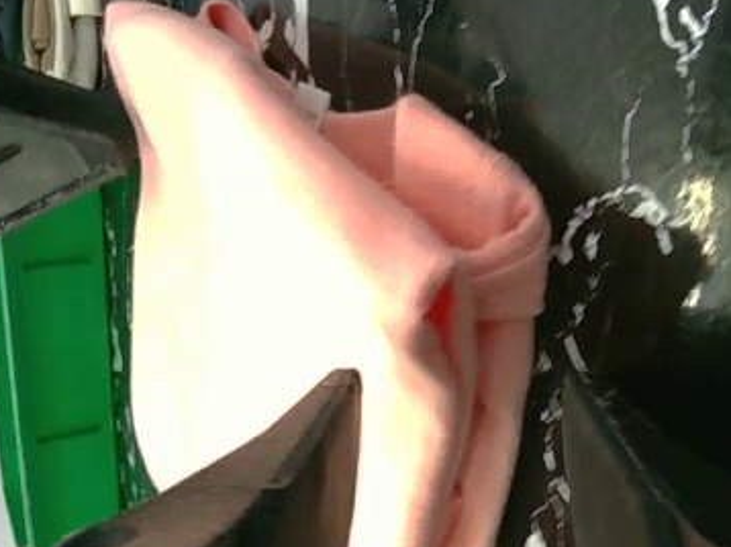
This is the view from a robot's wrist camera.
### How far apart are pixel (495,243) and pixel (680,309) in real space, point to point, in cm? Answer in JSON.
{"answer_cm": 3.5}

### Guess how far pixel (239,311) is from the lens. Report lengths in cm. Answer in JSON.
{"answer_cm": 23.7}

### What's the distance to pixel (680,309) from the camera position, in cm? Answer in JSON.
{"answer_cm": 12.7}

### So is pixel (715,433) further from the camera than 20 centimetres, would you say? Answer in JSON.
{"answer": false}

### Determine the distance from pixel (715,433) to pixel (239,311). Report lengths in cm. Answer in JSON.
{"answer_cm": 14.8}

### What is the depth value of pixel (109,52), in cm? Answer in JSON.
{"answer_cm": 29.1}

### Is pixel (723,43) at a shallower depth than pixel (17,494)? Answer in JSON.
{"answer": true}

